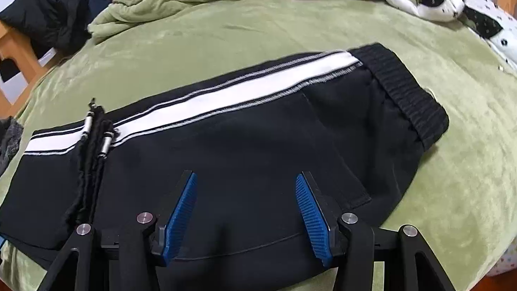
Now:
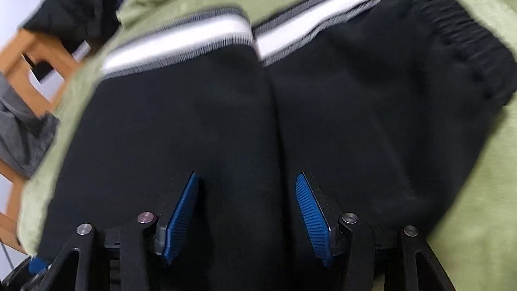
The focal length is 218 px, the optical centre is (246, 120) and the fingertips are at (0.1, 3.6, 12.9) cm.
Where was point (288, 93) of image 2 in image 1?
[271, 128]
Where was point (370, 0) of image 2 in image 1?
[343, 69]
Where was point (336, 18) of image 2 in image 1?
[316, 79]
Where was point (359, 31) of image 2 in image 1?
[331, 89]
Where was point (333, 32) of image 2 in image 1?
[311, 88]
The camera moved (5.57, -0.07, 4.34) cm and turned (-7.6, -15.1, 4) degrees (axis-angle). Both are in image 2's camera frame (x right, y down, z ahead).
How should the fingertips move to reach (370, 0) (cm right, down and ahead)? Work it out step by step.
Match in image 1: (343, 69)
Lens distortion: too large to triangulate
Depth ≈ 15.6 cm
Right of the camera ≈ 11.6 cm
Down from the camera ≈ -11.1 cm
Offset = (right, down, depth) - fingertips = (11.6, -11.1, 15.6) - (0.1, 3.6, 12.9) = (11.5, -14.7, 2.7) cm
Between the fingers? no
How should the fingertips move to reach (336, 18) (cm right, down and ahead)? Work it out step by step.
Match in image 1: (316, 79)
Lens distortion: too large to triangulate
Depth ≈ 16.6 cm
Right of the camera ≈ 8.0 cm
Down from the camera ≈ -9.0 cm
Offset = (right, down, depth) - fingertips = (8.0, -9.0, 16.6) - (0.1, 3.6, 12.9) = (7.9, -12.6, 3.7) cm
Between the fingers? no
